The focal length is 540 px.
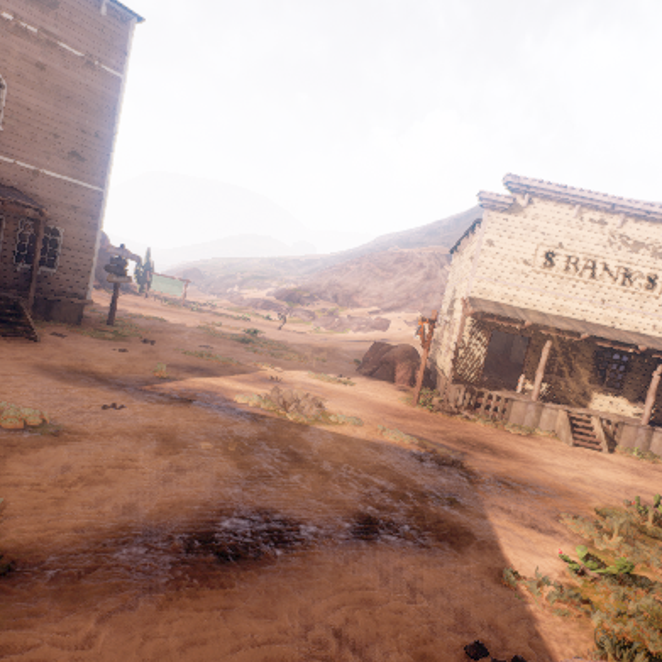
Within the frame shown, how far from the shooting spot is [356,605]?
5.27 metres

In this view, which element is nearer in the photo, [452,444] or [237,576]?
[237,576]

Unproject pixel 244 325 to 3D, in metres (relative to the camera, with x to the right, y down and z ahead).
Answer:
(-5.81, -0.18, 38.15)

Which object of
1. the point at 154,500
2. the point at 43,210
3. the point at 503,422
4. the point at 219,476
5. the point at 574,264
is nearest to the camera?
the point at 154,500

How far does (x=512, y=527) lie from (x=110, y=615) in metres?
6.12

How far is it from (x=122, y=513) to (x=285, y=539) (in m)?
1.91

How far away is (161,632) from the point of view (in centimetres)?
436

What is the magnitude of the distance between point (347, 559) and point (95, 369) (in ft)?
32.3

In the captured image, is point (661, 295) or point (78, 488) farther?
point (661, 295)

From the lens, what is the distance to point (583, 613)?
582 centimetres

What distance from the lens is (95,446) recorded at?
27.1 ft

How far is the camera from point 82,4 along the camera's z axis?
62.6 feet

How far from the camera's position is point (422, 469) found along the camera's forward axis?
10704mm

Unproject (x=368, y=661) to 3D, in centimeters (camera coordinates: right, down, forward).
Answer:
(32, 282, 441)

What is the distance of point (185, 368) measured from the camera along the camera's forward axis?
16685 millimetres

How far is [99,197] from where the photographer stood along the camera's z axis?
20.6 metres

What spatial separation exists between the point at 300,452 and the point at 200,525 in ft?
12.9

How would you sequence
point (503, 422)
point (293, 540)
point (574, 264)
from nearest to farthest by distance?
point (293, 540), point (503, 422), point (574, 264)

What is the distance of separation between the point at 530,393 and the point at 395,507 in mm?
13953

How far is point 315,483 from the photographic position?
8.71m

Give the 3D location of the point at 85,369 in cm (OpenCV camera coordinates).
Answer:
(-588, 101, 1363)

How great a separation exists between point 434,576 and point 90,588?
12.0 ft

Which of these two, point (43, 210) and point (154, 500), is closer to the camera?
point (154, 500)
